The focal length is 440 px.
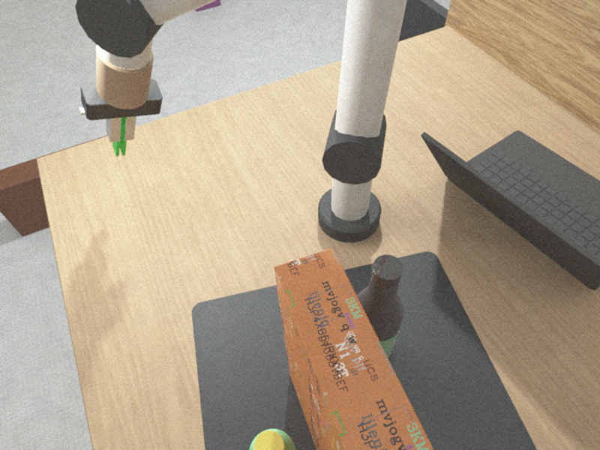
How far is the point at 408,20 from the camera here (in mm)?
1680

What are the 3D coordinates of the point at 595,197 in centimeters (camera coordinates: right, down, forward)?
(51.6, -4.8, 77.6)

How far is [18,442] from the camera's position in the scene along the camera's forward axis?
1326mm

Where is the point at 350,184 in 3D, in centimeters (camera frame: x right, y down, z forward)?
(7.6, -6.1, 66.4)

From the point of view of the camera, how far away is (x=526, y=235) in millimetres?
713

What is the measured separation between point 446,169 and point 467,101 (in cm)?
30.0

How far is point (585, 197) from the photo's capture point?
2.549ft

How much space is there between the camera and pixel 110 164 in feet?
2.895

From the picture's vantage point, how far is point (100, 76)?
58.7 cm

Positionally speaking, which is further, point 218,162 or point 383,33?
point 218,162

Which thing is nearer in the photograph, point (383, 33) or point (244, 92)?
point (383, 33)

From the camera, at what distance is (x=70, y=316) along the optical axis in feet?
2.237

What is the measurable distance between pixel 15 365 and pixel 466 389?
147.6 centimetres

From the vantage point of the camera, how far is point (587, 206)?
30.10 inches

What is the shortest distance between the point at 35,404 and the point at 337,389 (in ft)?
4.701

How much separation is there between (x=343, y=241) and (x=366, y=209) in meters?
0.065

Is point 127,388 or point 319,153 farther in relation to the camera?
point 319,153

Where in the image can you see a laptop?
(539, 190)
